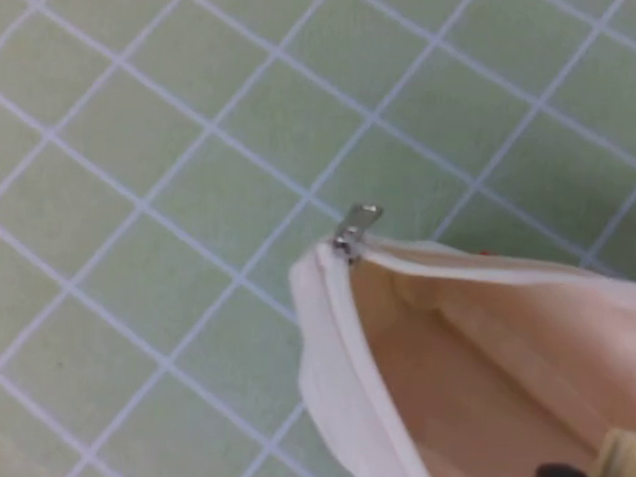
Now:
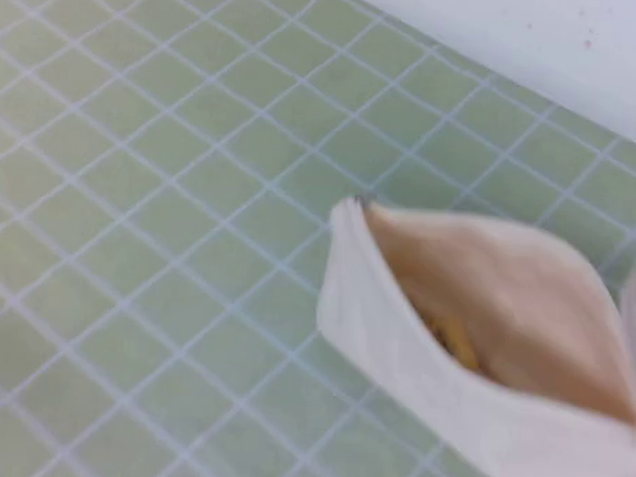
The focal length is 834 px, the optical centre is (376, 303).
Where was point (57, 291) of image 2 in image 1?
out of view
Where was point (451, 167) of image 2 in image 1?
[514, 60]
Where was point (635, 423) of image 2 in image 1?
out of view
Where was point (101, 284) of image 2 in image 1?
out of view
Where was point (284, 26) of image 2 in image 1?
out of view
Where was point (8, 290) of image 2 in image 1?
out of view
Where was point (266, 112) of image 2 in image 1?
out of view
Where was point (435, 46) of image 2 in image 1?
out of view
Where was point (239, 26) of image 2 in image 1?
out of view
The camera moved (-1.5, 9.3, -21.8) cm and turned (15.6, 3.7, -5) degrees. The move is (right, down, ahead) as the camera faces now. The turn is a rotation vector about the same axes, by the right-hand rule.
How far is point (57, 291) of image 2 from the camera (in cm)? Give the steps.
Same point in image 1: out of view, so can't triangulate
Depth by eye ~ 50.7 cm
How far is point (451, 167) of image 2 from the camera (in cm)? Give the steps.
Same point in image 1: (514, 60)
Lens distortion: small
Without the rotation = (514, 60) rotated by (-15.6, -3.7, 5) degrees = (465, 304)
Shift in y = 304 - 167 = 137 px
Pixels from centre = 304 - 303 = 1 px
Depth = (focal length * move down - pixels from centre * move ahead) / shift = (834 * 9.3 - 1 * (-21.8)) / 137 = (7756.2 - (-21.8)) / 137 = 7778 / 137 = 56.8 cm
